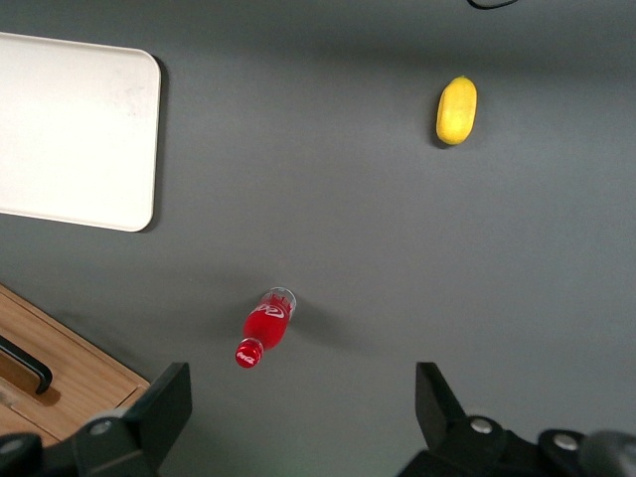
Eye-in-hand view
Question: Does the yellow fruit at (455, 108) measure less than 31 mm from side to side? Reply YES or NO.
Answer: NO

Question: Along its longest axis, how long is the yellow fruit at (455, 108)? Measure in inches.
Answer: ~3.6 in

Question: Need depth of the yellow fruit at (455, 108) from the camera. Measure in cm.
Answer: ~50.2 cm

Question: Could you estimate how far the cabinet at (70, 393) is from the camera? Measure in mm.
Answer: ~538 mm

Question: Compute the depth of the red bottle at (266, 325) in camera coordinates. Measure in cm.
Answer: ~47.7 cm

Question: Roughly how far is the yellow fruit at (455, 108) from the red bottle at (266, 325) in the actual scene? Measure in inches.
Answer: ~14.6 in

